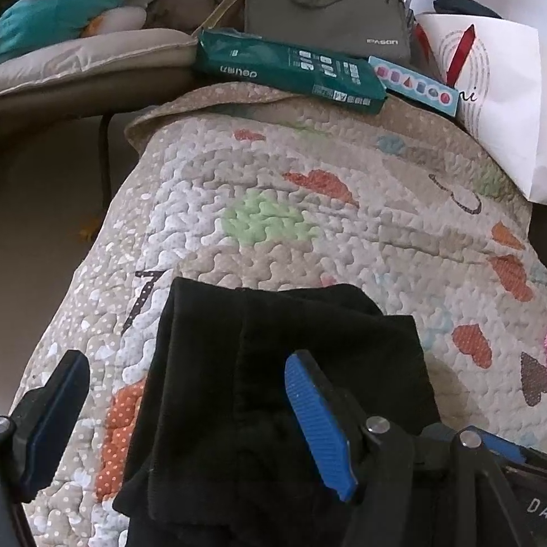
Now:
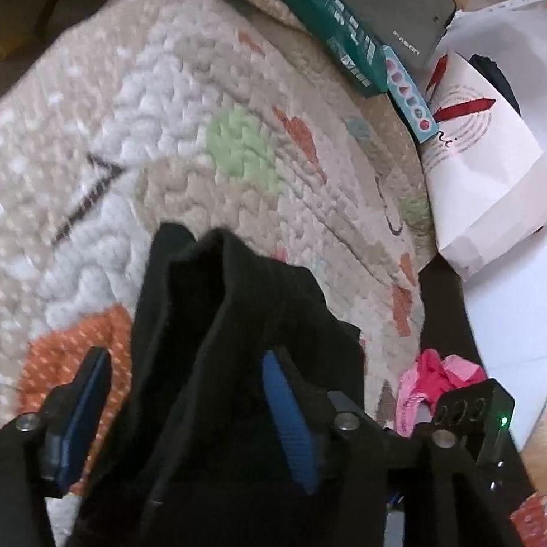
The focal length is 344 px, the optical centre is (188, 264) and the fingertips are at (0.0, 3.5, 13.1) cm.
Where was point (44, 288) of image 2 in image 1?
[118, 359]
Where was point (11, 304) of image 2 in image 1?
[99, 375]
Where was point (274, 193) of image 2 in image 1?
[304, 239]
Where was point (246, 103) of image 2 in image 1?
[255, 184]
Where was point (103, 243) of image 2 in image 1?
[156, 322]
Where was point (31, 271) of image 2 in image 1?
[109, 352]
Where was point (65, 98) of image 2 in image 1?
[115, 244]
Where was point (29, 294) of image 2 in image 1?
[109, 366]
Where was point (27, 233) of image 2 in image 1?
[105, 332]
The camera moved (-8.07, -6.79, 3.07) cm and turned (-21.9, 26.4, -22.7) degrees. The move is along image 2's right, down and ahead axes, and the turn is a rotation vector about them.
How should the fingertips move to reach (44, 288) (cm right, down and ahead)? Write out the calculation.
In image 1: (118, 359)
Lens distortion: small
Without the rotation = (118, 359) rotated by (21.9, -26.4, 22.7) degrees = (-87, 153)
Disparity in y = 153 - 288 = -135 px
Pixels from centre = 153 - 264 = -111 px
Depth = (focal length * move down - pixels from centre * move ahead) / disparity = (344 * (-6.79) - (-111) * 3.07) / (-135) = (-2335.76 - (-340.77)) / (-135) = -1994.99 / (-135) = 14.8 cm
Right of the camera: about -6.6 cm
Down from the camera: about 1.1 cm
From the fingertips = (right, down, depth) - fingertips = (-6.6, 1.1, 14.8) - (0.0, 3.5, 13.1) = (-6.6, -2.4, 1.7) cm
Would the fingertips close on that exact spot? no
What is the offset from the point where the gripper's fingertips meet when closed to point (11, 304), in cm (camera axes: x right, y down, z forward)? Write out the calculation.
In image 1: (99, 375)
Lens distortion: large, but it mostly cancels out here
Without the rotation = (99, 375) rotated by (21.9, -26.4, 22.7) degrees = (-122, 162)
Disparity in y = 162 - 304 = -142 px
Pixels from centre = 162 - 264 = -102 px
Depth = (focal length * move down - pixels from centre * move ahead) / disparity = (344 * (-6.79) - (-102) * 3.07) / (-142) = (-2335.76 - (-313.14)) / (-142) = -2022.62 / (-142) = 14.2 cm
Right of the camera: about -8.0 cm
Down from the camera: about 1.8 cm
From the fingertips = (right, down, depth) - fingertips = (-8.0, 1.8, 14.2) - (0.0, 3.5, 13.1) = (-8.0, -1.7, 1.1) cm
Would the fingertips close on that exact spot? no
